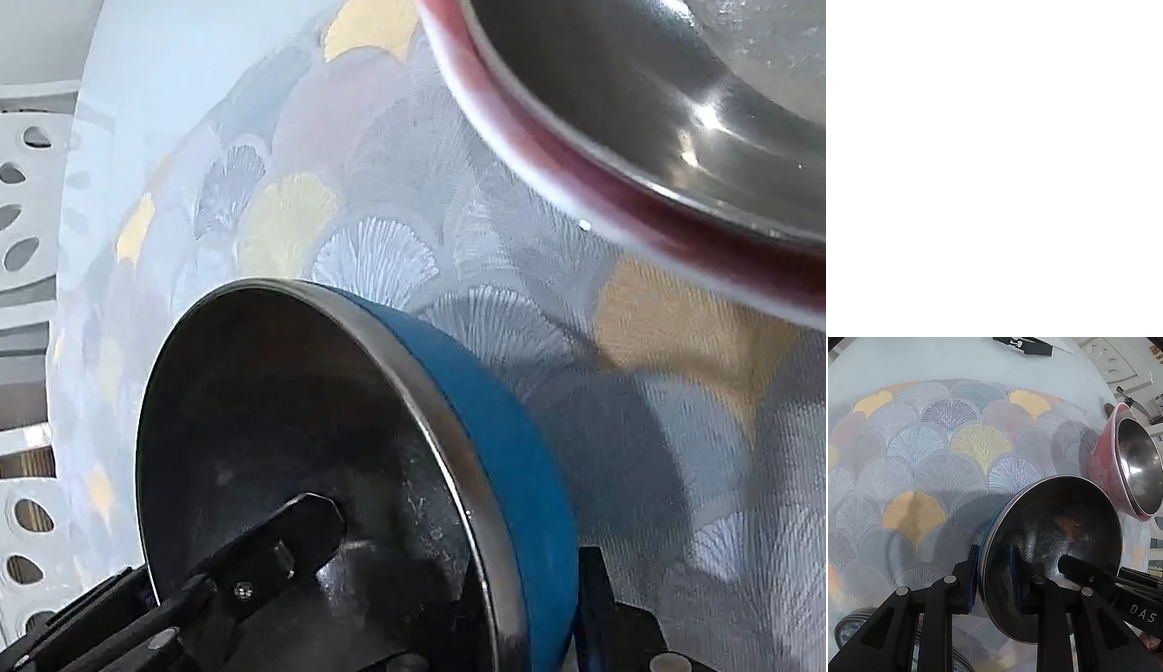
Input: From where this photo was taken, how far away is the surface at (771, 363)?
Output: Estimated at 9.9 cm.
Input: Tell me the distance from the camera to the surface at (272, 464).
Output: It's 15.8 cm away.
Input: Which lies at a shorter distance from the camera: the surface at (189, 229) or the surface at (468, 623)?
Output: The closer one is the surface at (468, 623).
Input: Tell me: the surface at (160, 62) or the surface at (288, 642), which is nearer the camera?
Output: Should be the surface at (288, 642).
Input: i need the depth for the surface at (171, 274)
Output: 25.0 cm or so.
Input: how far the surface at (189, 229) from the surface at (771, 363)
Output: I'd say 24.4 cm.
